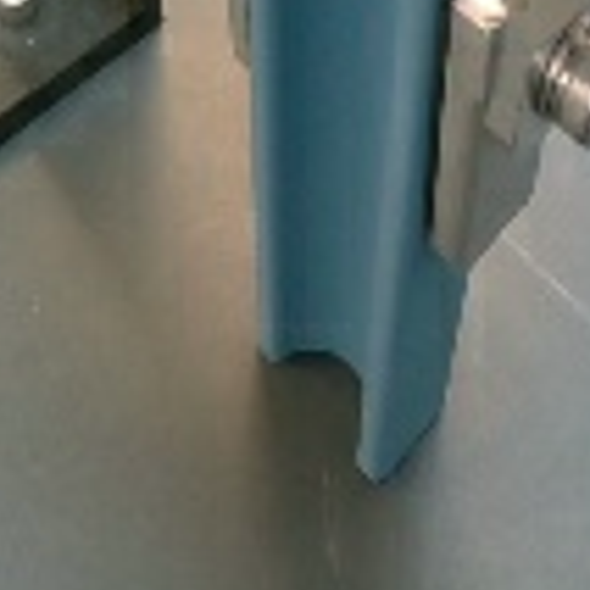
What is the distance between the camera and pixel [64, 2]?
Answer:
24.0 centimeters.
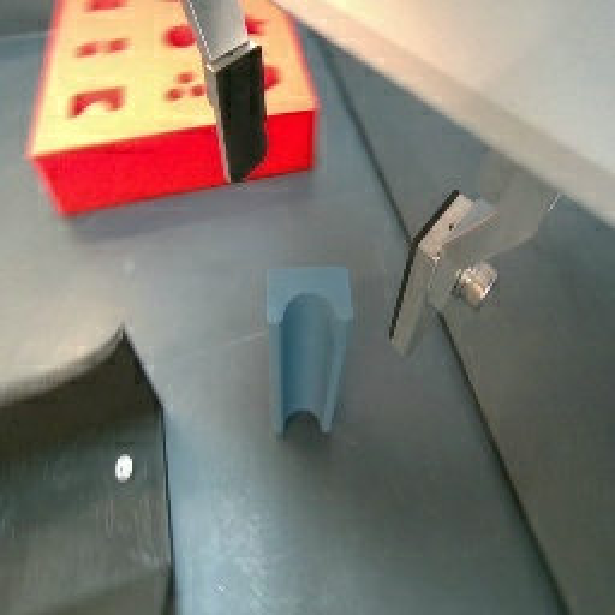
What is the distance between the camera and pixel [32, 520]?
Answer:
21.3 centimeters.
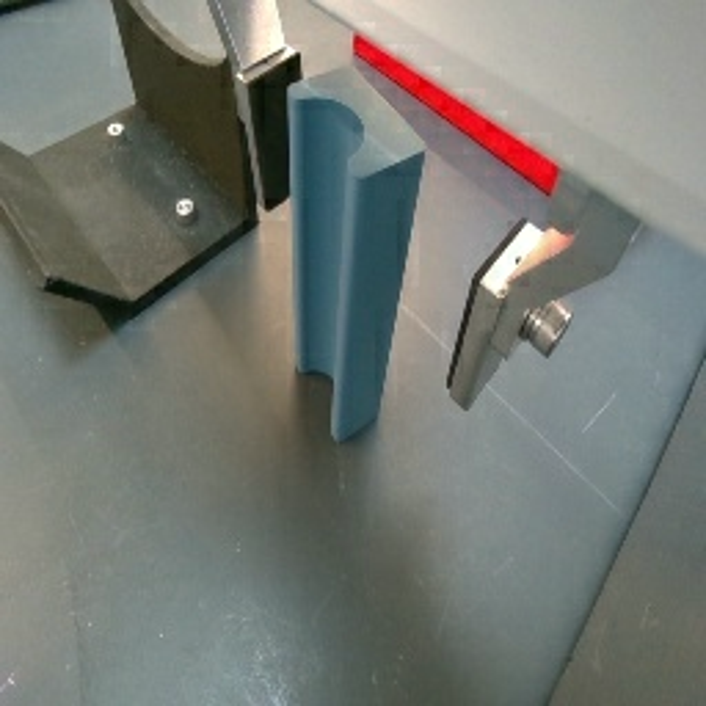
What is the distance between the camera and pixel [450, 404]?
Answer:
19.6 centimeters.
